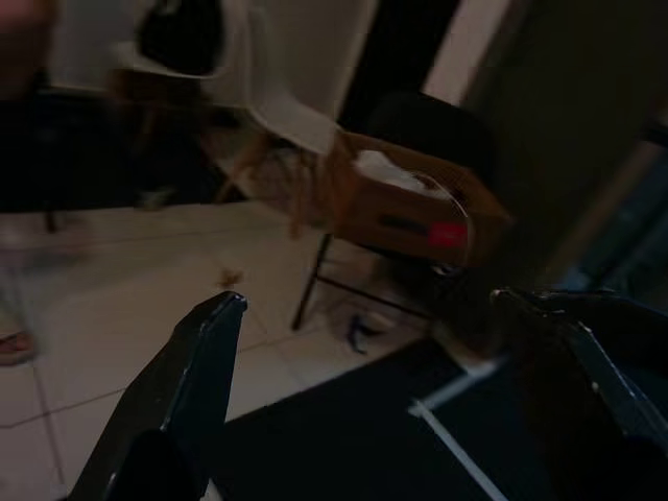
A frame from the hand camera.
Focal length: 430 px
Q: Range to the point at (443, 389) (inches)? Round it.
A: 47 inches.
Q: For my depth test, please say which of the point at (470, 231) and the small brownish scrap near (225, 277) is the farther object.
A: The small brownish scrap near (225, 277).
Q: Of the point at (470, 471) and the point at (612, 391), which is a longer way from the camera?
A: The point at (470, 471).
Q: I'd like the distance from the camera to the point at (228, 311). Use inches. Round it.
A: 4 inches.
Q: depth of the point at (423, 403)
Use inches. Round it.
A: 45 inches.
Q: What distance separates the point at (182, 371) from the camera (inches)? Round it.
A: 3 inches.
